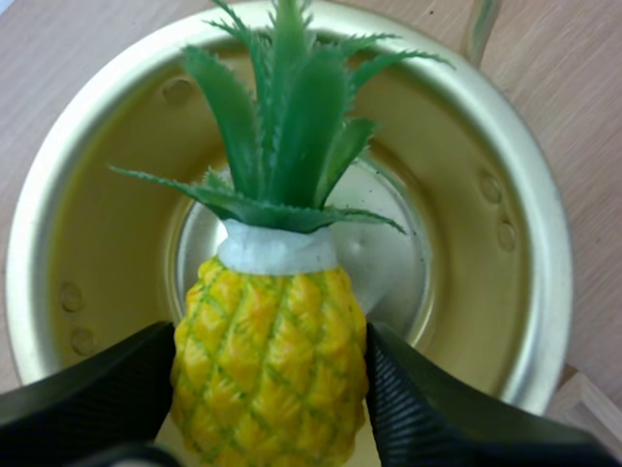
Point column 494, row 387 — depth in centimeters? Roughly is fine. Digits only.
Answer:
10
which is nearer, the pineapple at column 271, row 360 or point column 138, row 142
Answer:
pineapple at column 271, row 360
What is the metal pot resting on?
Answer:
The metal pot is on a wood-grain surface.
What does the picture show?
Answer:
A gripper with black fingers holds a toy pineapple over a gold-coloured metal pot on a wooden surface.
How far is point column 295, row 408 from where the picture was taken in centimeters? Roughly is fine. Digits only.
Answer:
9
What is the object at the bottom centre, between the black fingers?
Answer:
It is a yellow toy pineapple with green leaves.
